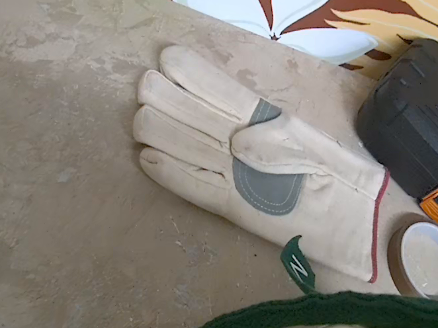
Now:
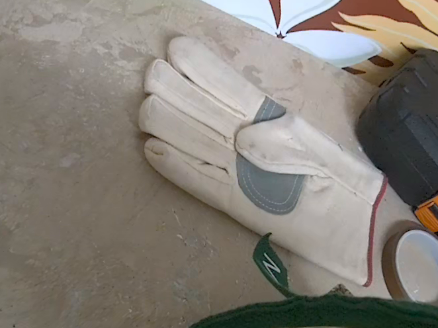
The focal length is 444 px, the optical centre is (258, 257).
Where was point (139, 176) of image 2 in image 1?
[136, 186]
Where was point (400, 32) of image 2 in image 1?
[395, 24]
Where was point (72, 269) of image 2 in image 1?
[72, 281]
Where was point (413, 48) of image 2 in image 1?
[410, 39]
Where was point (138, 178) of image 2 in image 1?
[135, 188]
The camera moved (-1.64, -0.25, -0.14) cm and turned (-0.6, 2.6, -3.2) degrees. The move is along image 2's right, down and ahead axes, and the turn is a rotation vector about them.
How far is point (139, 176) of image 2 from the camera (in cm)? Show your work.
Match in image 1: (136, 186)
Lens distortion: small, but non-square pixels can throw off triangulation
Depth: about 34.4 cm
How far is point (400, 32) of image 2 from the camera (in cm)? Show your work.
Match in image 1: (395, 24)
Lens distortion: small, but non-square pixels can throw off triangulation
Depth: about 48.8 cm
